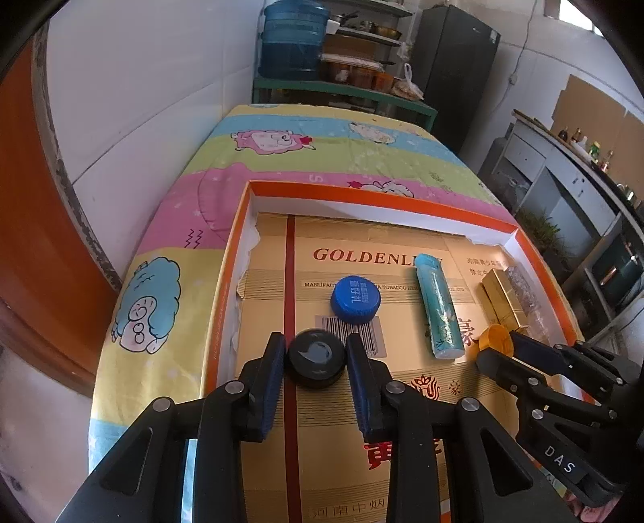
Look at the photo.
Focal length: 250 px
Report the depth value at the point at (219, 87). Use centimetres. 36 centimetres
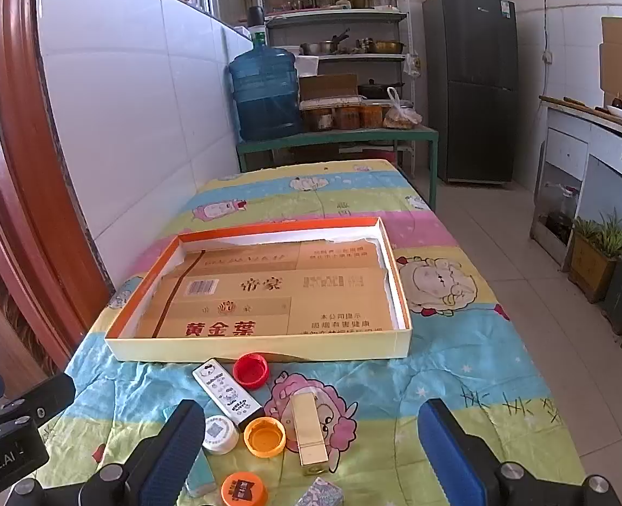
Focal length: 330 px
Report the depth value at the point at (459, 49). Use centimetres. 174 centimetres
